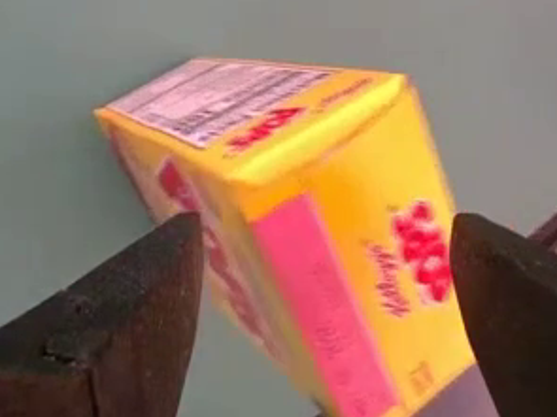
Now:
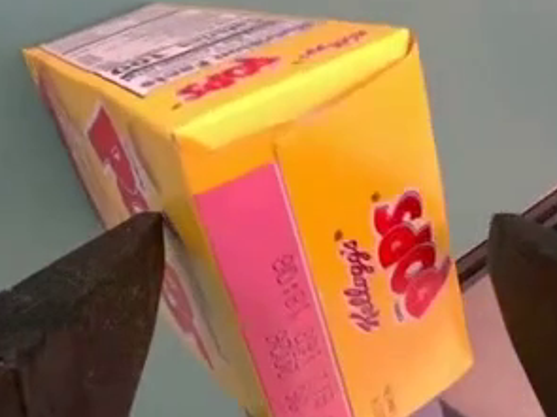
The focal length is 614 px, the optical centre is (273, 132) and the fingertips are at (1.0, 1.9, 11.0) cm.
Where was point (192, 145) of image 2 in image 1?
[243, 186]
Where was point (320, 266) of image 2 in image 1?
[352, 268]
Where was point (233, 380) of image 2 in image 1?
[295, 366]
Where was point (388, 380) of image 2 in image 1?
[421, 356]
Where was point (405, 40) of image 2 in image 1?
[399, 84]
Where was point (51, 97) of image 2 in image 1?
[122, 148]
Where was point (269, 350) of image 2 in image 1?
[318, 337]
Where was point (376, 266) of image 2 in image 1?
[400, 264]
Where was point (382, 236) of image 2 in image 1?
[401, 239]
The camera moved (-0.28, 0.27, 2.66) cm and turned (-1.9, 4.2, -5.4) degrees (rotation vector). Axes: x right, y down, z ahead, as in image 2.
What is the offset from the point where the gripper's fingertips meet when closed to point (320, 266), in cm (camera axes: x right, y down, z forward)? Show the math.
Same point in image 1: (352, 268)
Lens distortion: small, but there's too little parallax to triangulate reliably
Depth by eye ≈ 9.1 cm
Right of the camera = (x - centre x) · depth / focal length = (320 - 273) · 9.1 / 614 = 0.7 cm
Down from the camera = (y - centre y) · depth / focal length = (266 - 132) · 9.1 / 614 = 2.0 cm
From the fingertips = (right, down, depth) - fingertips = (0.7, 2.0, 9.1) - (1.0, 1.9, 11.0) = (-0.3, 0.1, -1.9) cm
Between the fingers? yes
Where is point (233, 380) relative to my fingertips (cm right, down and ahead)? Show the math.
Same point in image 1: (295, 366)
Lens distortion: small
With the camera's turn undone = (295, 366) rotated by (1.9, -4.2, 5.4) degrees = (229, 342)
Disparity in y = 342 - 380 = -38 px
Pixels from centre = 342 - 132 = 210 px
Depth = (focal length · move down - pixels from centre · move ahead) / disparity = (614 · 0.27 - 210 · 2.66) / (-38) = (165.78 - 558.6) / (-38) = -392.82 / (-38) = 10.3 cm
Right of the camera = (x - centre x) · depth / focal length = (233 - 273) · 10.3 / 614 = -0.7 cm
Down from the camera = (y - centre y) · depth / focal length = (380 - 132) · 10.3 / 614 = 4.2 cm
From the fingertips = (right, down, depth) - fingertips = (-0.7, 4.2, 10.3) - (1.0, 1.9, 11.0) = (-1.7, 2.3, -0.7) cm
Between the fingers? no
